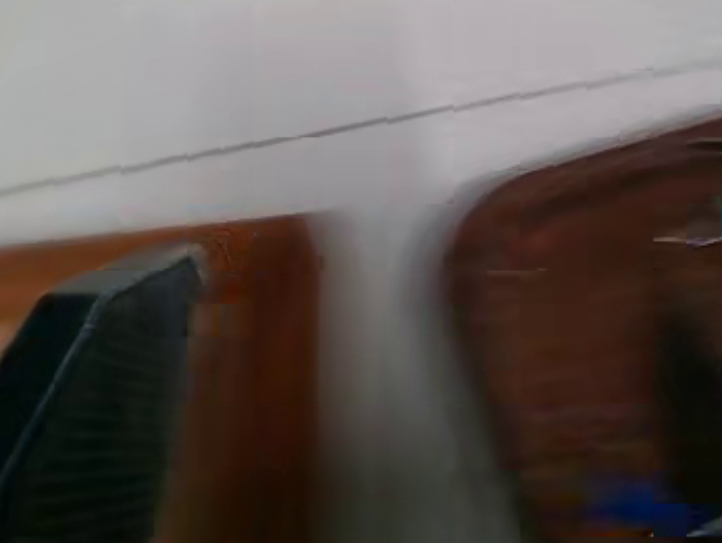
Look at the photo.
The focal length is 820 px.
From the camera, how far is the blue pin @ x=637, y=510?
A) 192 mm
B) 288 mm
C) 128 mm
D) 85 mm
C

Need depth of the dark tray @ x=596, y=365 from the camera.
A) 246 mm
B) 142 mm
B

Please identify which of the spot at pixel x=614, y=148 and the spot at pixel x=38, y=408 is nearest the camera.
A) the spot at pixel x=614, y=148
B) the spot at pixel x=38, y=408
B

